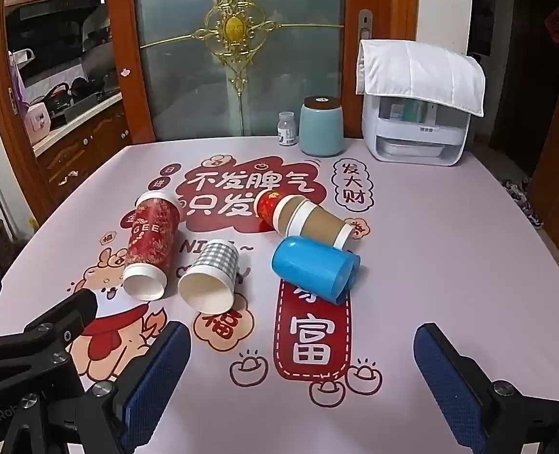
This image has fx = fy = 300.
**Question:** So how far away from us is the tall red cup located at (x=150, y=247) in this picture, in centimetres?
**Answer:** approximately 38.6 cm

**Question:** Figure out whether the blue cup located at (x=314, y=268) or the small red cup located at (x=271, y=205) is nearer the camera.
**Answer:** the blue cup

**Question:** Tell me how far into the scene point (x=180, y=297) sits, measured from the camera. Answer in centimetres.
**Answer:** approximately 39.7 cm

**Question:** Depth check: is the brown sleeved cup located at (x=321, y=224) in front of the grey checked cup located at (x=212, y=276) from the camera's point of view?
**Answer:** nope

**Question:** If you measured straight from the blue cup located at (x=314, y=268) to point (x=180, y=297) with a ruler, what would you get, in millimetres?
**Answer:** approximately 195 mm

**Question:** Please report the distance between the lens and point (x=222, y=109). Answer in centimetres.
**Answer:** approximately 85.3 cm

